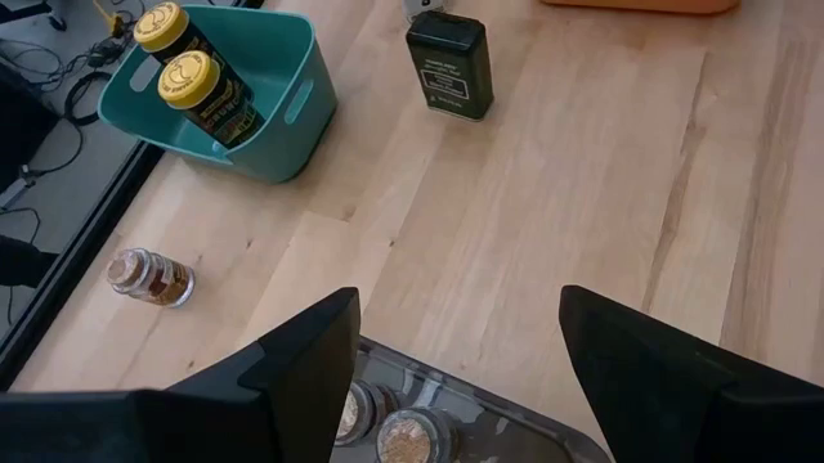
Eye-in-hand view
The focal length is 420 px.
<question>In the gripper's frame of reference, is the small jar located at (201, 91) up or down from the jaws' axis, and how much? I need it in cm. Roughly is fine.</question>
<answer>Up: 5 cm.</answer>
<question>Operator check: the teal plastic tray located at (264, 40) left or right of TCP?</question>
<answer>Left.</answer>
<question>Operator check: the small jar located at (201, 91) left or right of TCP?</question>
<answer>Left.</answer>
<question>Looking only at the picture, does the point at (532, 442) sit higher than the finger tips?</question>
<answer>No.</answer>
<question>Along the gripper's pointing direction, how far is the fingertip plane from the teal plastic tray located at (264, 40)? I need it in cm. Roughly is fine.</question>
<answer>35 cm.</answer>
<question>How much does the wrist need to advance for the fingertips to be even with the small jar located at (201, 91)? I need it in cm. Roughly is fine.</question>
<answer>24 cm.</answer>
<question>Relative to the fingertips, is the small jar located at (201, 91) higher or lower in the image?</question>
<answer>Higher.</answer>
